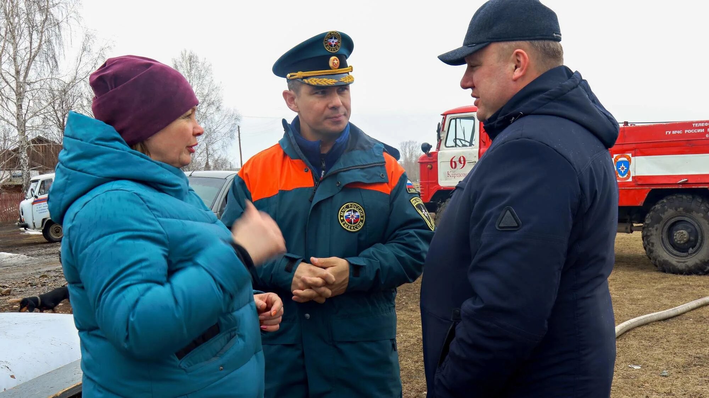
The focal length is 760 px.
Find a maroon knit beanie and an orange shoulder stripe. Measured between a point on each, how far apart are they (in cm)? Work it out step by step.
Maroon knit beanie: at (139, 96), depth ≈ 163.8 cm
Orange shoulder stripe: at (274, 173), depth ≈ 218.8 cm
Offset in the image plane ≈ 27.5 cm
Depth offset = 218.8 - 163.8 = 55.0 cm
Total distance = √(offset in the image plane² + depth offset²) = √(27.5² + 55.0²) = 61.5 cm
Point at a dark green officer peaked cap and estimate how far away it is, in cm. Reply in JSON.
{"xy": [318, 60], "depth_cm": 224.5}
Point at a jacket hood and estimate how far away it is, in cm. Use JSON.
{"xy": [104, 164], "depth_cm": 155.2}
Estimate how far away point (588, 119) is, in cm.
166.2
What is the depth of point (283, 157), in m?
2.22
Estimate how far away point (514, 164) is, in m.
1.60
